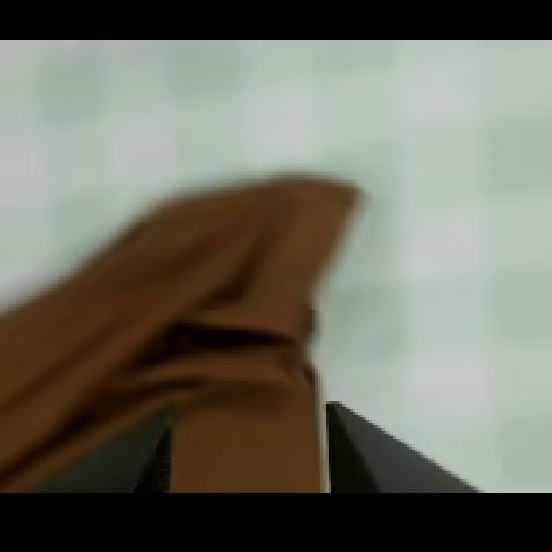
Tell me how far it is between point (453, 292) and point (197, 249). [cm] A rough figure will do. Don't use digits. fourteen centimetres
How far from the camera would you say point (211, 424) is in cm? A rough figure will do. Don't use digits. thirty-four centimetres
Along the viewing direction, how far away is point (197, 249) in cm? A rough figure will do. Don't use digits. thirty-four centimetres
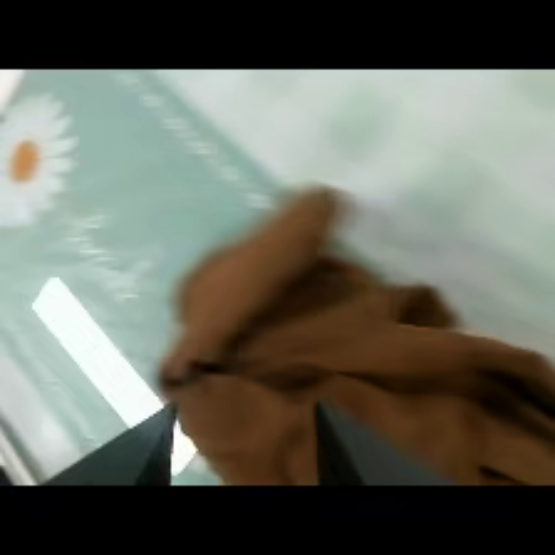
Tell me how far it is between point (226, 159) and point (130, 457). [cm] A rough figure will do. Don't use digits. thirty-one centimetres
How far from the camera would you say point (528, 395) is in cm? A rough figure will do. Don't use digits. thirty centimetres
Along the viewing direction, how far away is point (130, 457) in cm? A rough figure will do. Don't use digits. fifteen centimetres
